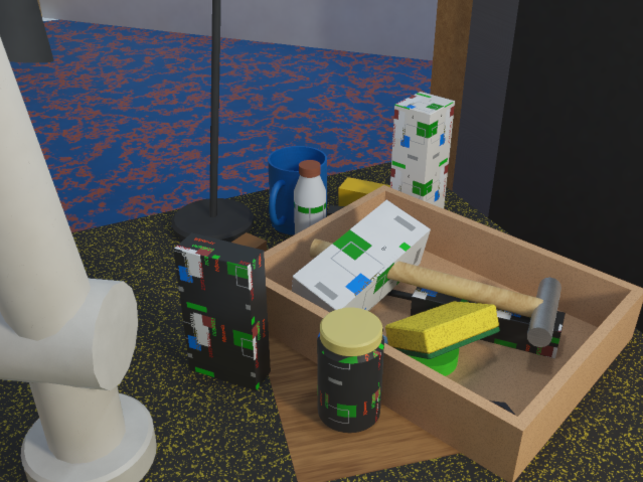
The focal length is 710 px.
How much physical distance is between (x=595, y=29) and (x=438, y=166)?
0.36 meters

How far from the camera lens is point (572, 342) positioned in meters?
0.87

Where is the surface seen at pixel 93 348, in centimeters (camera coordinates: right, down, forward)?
(-18.8, 8.9, 58.8)

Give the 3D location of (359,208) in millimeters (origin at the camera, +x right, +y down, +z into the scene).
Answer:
(55, -46, 1025)

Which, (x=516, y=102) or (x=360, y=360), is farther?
(x=516, y=102)

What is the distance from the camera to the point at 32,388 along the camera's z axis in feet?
2.12

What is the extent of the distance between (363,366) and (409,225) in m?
0.27

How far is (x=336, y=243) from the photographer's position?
88.9 centimetres

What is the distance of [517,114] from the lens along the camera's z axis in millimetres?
1353

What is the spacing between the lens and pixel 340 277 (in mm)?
854

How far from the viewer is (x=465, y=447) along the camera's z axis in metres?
0.72

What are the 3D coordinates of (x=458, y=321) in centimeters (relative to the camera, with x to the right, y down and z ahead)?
(15.1, 8.9, 78.1)

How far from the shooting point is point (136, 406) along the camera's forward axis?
2.441 ft

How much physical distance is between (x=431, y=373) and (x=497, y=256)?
294 mm

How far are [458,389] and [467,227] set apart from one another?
0.33m

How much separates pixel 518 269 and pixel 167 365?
1.547ft

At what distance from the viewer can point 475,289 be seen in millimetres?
852

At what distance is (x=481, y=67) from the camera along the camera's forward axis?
2.19 metres

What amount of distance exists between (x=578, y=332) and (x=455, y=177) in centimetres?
161.7
